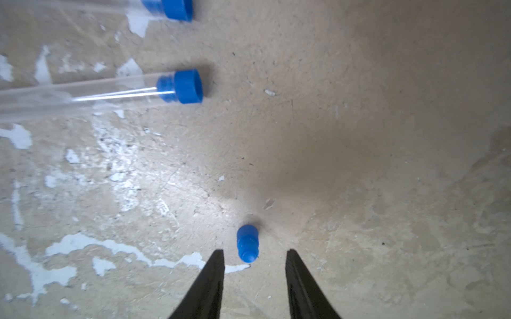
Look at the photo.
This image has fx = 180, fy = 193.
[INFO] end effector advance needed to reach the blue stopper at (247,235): 3 cm.
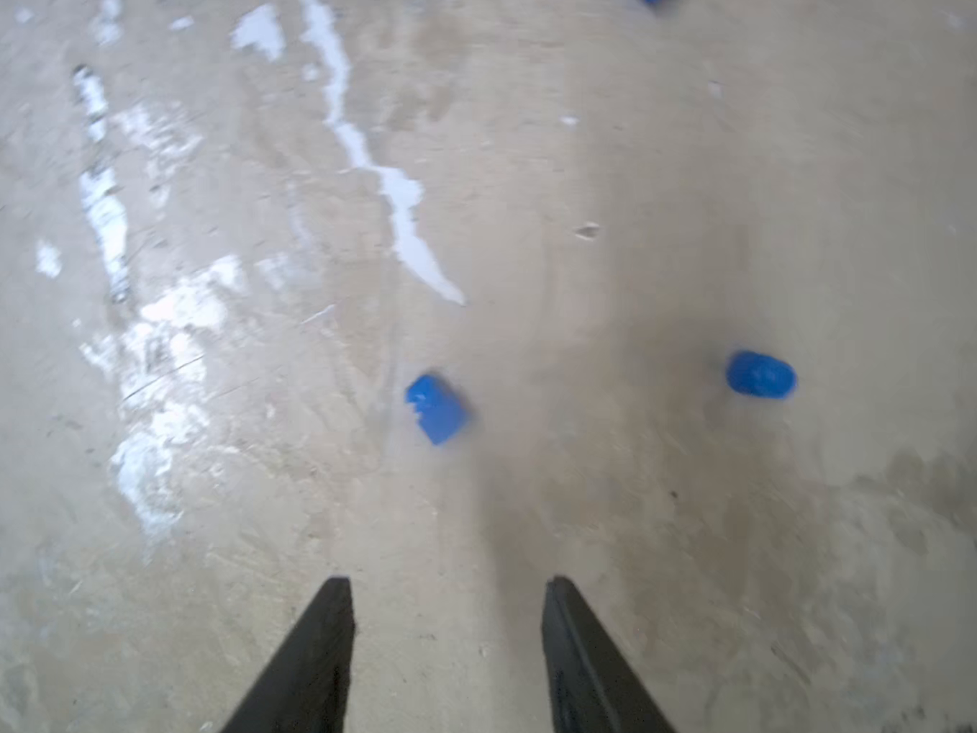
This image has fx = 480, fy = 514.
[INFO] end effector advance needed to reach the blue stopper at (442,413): 8 cm.
